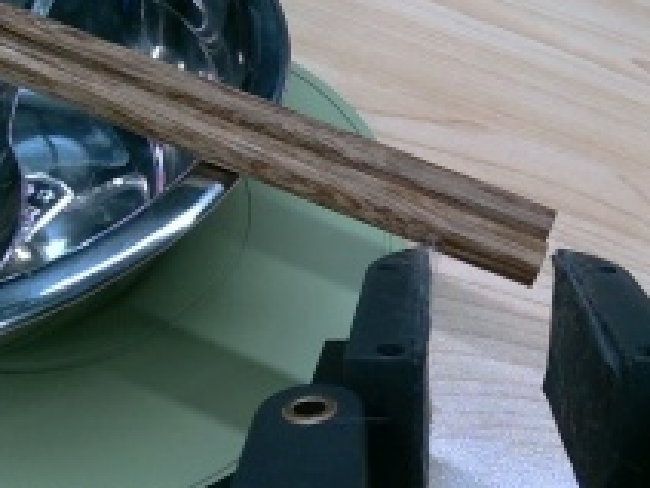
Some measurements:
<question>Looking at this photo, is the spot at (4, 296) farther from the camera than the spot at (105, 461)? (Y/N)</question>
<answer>N</answer>
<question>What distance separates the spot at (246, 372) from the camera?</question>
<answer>about 14.4 cm</answer>
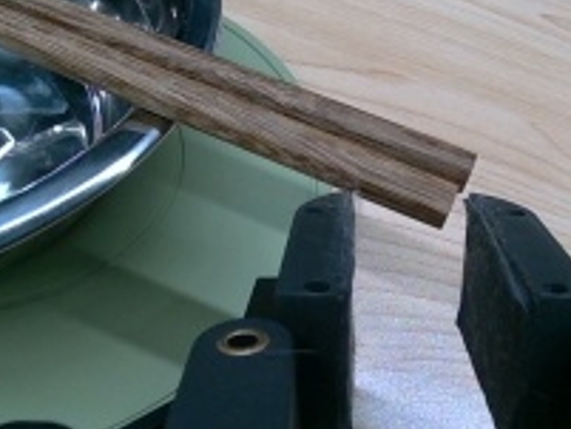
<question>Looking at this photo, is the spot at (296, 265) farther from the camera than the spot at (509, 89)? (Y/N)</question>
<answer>N</answer>
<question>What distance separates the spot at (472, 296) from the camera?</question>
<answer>about 9.9 cm</answer>
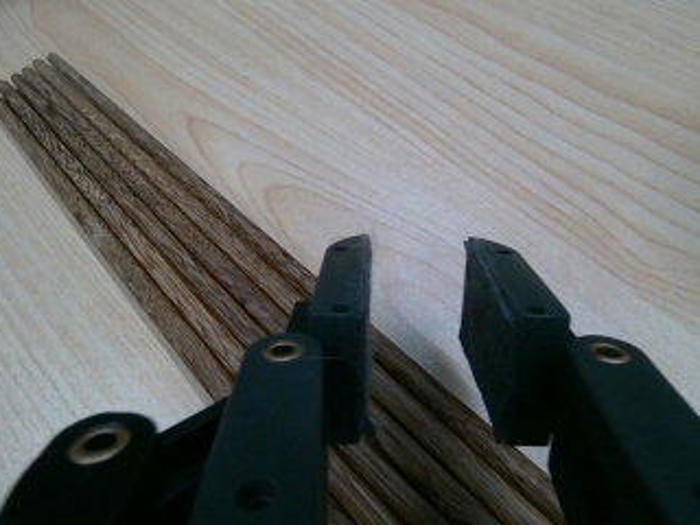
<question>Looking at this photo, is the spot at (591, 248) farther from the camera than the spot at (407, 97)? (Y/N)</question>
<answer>N</answer>
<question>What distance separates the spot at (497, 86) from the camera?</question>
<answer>about 17.2 cm</answer>
